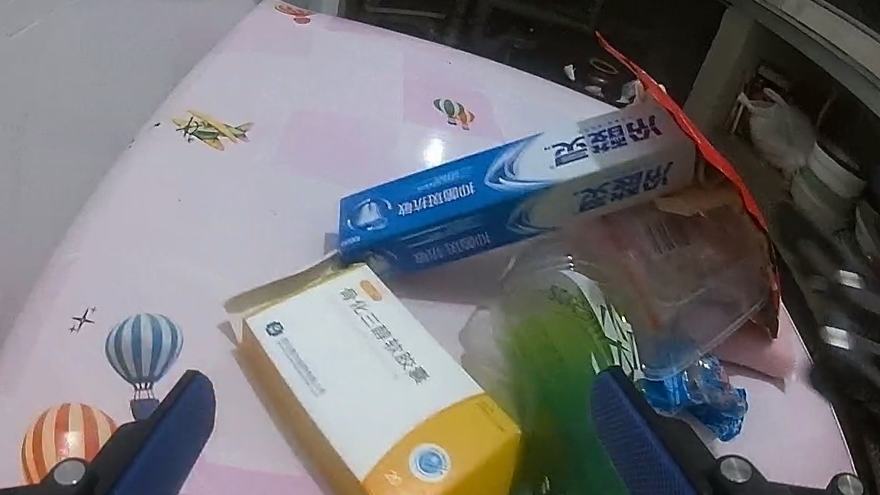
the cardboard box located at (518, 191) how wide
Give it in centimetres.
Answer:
Roughly 5.2 centimeters.
